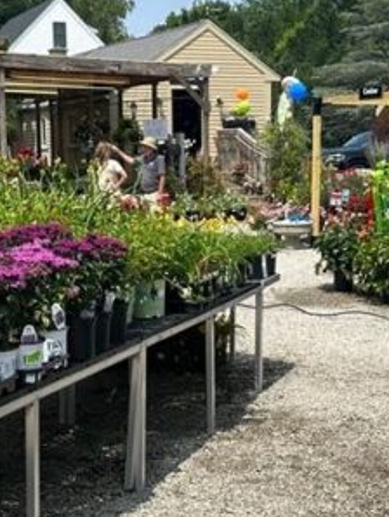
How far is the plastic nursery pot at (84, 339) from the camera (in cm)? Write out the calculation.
Edges: (82, 310), (82, 362)
True size ~ 20.4 cm
Apparent size = 362 - 310 = 52 px
Focal length ~ 1070 px
Depth = focal length * true size / apparent size = 1070 * 20.4 / 52 = 419.8 cm
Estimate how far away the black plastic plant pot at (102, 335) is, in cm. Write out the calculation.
Edges: (103, 310), (102, 353)
True size ~ 17.4 cm
Apparent size = sqrt((103 - 102)**2 + (353 - 310)**2) = 43 px
Depth = focal length * true size / apparent size = 1070 * 17.4 / 43 = 433.0 cm
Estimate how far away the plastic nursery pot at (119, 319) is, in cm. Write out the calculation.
Edges: (121, 297), (117, 345)
True size ~ 20.8 cm
Apparent size = sqrt((121 - 117)**2 + (345 - 297)**2) = 48 px
Depth = focal length * true size / apparent size = 1070 * 20.8 / 48 = 463.7 cm
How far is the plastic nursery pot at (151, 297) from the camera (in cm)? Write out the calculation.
Edges: (154, 280), (154, 319)
True size ~ 19.0 cm
Apparent size = 319 - 280 = 39 px
Depth = focal length * true size / apparent size = 1070 * 19.0 / 39 = 521.3 cm
